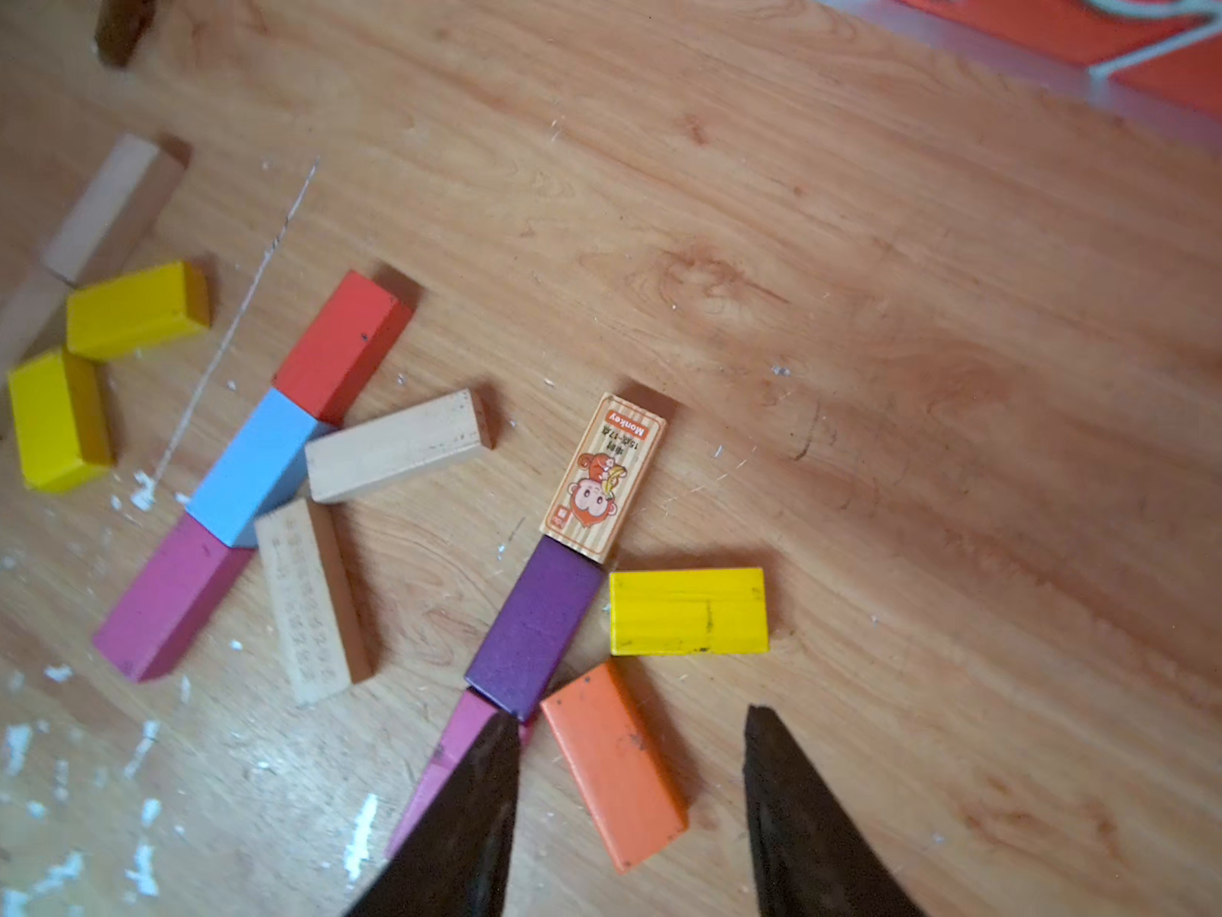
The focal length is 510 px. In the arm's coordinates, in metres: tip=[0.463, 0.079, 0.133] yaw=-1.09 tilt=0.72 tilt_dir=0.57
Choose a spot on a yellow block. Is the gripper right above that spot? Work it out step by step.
Yellow block: at (677, 613)
Spot straight below the gripper: (657, 661)
Error right in the image ≈ 0.008 m
Error up in the image ≈ 0.017 m
Image right, in the arm's axes = (cos(yaw), sin(yaw)) = (cos(-1.09), sin(-1.09)) = (0.462, -0.887)
Image up, in the arm's axes = (-sin(yaw), cos(yaw)) = (0.887, 0.462)
Move = error right × image right + error up × image up = 0.008 × (0.462, -0.887) + 0.017 × (0.887, 0.462) = (0.019, 0.001) m
Target = tip + move = (0.463, 0.079) + (0.019, 0.001) = (0.482, 0.080) m
Length of the move = √(0.019² + 0.001²) = 0.019 m
Lined up (within 0.02 m)? 0.019 < 0.02, so yes
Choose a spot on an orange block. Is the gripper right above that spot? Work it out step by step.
Orange block: at (636, 807)
Spot straight below the gripper: (657, 661)
Error right in the image ≈ -0.008 m
Error up in the image ≈ -0.047 m
Image right, in the arm's axes = (cos(yaw), sin(yaw)) = (cos(-1.09), sin(-1.09)) = (0.462, -0.887)
Image up, in the arm's axes = (-sin(yaw), cos(yaw)) = (0.887, 0.462)
Move = error right × image right + error up × image up = -0.008 × (0.462, -0.887) + (-0.047) × (0.887, 0.462) = (-0.045, -0.015) m
Target = tip + move = (0.463, 0.079) + (-0.045, -0.015) = (0.418, 0.064) m
Length of the move = √((-0.045)² + (-0.015)²) = 0.047 m
Lined up (within 0.02 m)? 0.047 ≥ 0.02, so no
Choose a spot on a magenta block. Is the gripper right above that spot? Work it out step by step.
Magenta block: at (172, 597)
Spot straight below the gripper: (657, 661)
Error right in the image ≈ -0.204 m
Error up in the image ≈ 0.020 m
Image right, in the arm's axes = (cos(yaw), sin(yaw)) = (cos(-1.09), sin(-1.09)) = (0.462, -0.887)
Image up, in the arm's axes = (-sin(yaw), cos(yaw)) = (0.887, 0.462)
Move = error right × image right + error up × image up = -0.204 × (0.462, -0.887) + 0.020 × (0.887, 0.462) = (-0.077, 0.190) m
Target = tip + move = (0.463, 0.079) + (-0.077, 0.190) = (0.386, 0.269) m
Length of the move = √((-0.077)² + 0.190²) = 0.205 m
Lined up (within 0.02 m)? 0.205 ≥ 0.02, so no
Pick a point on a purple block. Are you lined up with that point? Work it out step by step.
Purple block: at (560, 581)
Spot straight below the gripper: (657, 661)
Error right in the image ≈ -0.038 m
Error up in the image ≈ 0.028 m
Image right, in the arm's axes = (cos(yaw), sin(yaw)) = (cos(-1.09), sin(-1.09)) = (0.462, -0.887)
Image up, in the arm's axes = (-sin(yaw), cos(yaw)) = (0.887, 0.462)
Move = error right × image right + error up × image up = -0.038 × (0.462, -0.887) + 0.028 × (0.887, 0.462) = (0.007, 0.047) m
Target = tip + move = (0.463, 0.079) + (0.007, 0.047) = (0.470, 0.126) m
Length of the move = √(0.007² + 0.047²) = 0.048 m
Lined up (within 0.02 m)? 0.048 ≥ 0.02, so no
